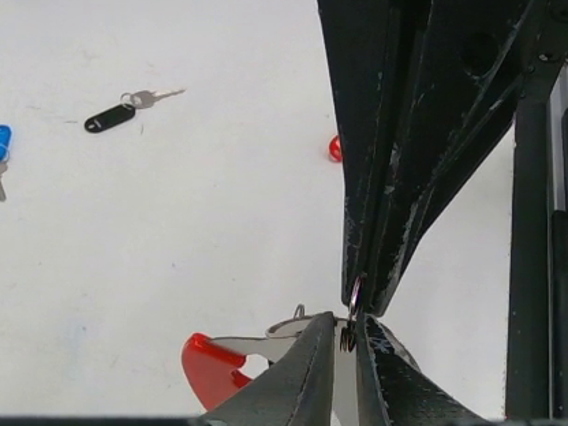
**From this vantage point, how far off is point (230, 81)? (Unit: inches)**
22.4 inches

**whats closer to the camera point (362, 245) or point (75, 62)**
Point (362, 245)

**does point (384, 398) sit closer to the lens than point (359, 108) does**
Yes

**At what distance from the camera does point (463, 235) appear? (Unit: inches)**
17.0 inches

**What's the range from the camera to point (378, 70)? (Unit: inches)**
4.7 inches

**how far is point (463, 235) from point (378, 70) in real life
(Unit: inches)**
13.4 inches

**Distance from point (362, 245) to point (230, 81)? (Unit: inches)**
17.9 inches

